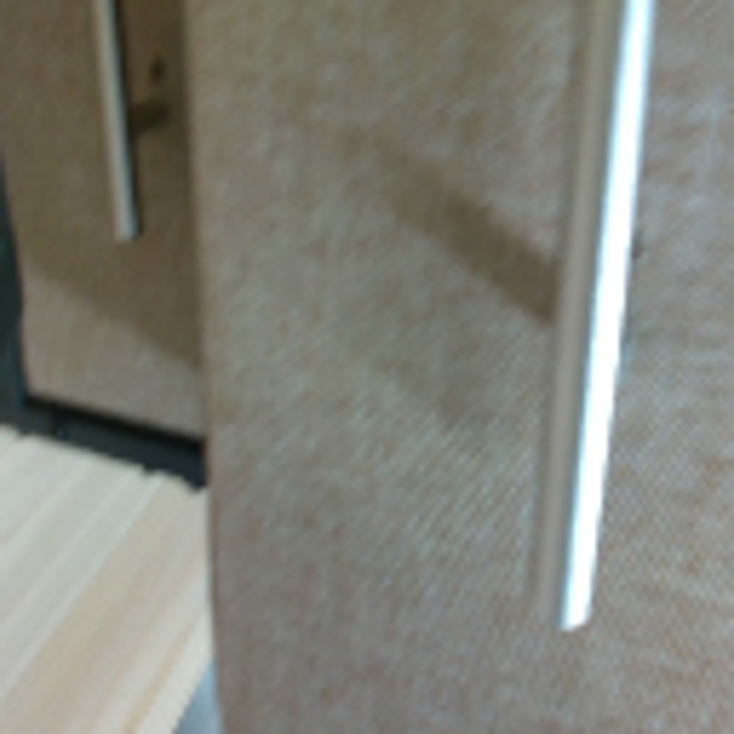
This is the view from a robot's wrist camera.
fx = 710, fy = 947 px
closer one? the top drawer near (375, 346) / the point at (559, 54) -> The point at (559, 54).
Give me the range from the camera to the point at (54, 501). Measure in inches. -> 18.9 in.
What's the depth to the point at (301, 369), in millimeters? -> 182 mm.
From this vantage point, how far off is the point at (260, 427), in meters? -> 0.191 m.
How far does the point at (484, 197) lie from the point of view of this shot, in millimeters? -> 151 mm.
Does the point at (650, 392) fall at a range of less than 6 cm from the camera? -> No.
